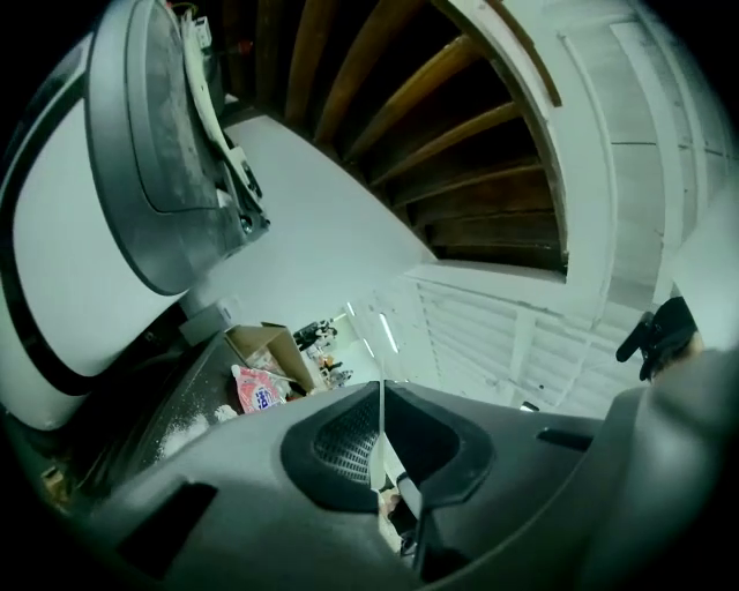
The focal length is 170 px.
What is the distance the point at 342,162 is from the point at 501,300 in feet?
5.545

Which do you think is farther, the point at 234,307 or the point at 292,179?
the point at 292,179

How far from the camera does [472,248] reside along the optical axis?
1.470 m

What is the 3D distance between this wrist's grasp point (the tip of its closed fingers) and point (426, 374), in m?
4.341

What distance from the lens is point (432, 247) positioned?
69.55 inches

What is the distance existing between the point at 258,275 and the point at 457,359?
286.4 cm

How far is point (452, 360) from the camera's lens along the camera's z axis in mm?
2725

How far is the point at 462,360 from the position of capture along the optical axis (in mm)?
2463

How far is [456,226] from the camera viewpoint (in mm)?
1333

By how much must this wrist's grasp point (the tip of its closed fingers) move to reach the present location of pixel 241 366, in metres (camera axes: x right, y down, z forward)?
(-0.429, 0.169, 0.335)

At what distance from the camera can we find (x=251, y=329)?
90.7 centimetres

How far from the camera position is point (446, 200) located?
112.0 cm

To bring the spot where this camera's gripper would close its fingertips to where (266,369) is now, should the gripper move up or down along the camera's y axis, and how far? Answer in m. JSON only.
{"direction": "down", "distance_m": 0.370}

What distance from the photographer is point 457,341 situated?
7.788ft

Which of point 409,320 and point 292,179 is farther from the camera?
point 409,320

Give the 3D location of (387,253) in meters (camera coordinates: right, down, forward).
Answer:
(0.103, -0.404, 1.631)

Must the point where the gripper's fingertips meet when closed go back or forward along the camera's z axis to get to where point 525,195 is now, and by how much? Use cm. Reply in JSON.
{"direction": "forward", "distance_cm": 55.4}

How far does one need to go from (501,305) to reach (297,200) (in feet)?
5.925

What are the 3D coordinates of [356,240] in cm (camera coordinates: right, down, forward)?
(-17.5, -47.4, 145.6)

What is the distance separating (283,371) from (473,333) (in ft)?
6.884

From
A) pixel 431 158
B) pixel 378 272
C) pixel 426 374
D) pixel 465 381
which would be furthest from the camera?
pixel 426 374

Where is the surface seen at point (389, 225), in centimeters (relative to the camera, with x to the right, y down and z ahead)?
(12.2, -65.2, 155.2)

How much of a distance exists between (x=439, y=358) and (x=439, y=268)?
204.7 cm

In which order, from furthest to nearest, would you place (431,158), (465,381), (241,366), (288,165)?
(465,381), (288,165), (431,158), (241,366)

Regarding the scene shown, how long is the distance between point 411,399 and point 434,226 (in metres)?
1.705

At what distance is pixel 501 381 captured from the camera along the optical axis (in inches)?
61.55

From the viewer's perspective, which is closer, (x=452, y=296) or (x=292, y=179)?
(x=292, y=179)
